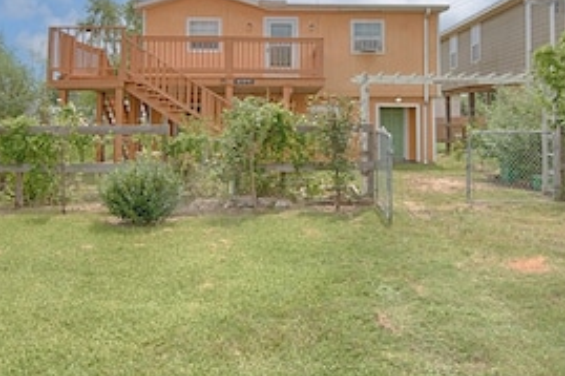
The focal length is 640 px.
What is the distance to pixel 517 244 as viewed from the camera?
6.82 m

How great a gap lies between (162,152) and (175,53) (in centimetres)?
690

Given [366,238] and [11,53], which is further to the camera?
[11,53]

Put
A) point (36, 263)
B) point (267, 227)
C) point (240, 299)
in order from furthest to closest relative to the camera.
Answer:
point (267, 227)
point (36, 263)
point (240, 299)

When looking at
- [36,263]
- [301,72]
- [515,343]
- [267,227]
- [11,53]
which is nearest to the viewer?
[515,343]

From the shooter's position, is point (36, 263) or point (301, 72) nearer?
point (36, 263)

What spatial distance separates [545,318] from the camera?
447 centimetres

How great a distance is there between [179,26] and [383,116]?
21.5 feet

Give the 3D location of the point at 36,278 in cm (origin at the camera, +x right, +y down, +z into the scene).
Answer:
(-206, 73, 548)

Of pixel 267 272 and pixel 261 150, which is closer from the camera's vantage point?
pixel 267 272

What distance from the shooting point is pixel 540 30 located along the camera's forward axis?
17.6 metres

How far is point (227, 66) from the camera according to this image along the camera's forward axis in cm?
1538

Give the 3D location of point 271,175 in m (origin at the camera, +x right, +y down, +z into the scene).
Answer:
(-0.15, -0.21, 9.06)

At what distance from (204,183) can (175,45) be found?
7.30 m

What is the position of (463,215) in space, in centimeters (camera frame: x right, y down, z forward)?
(242, 33, 862)

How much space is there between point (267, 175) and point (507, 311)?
4878 mm

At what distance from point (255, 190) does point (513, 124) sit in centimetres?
644

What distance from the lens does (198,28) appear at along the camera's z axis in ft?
59.0

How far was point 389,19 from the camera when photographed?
1816 centimetres

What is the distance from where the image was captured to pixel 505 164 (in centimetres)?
1284

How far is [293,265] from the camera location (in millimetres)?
5766

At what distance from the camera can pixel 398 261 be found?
597cm

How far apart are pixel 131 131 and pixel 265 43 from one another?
6962 millimetres
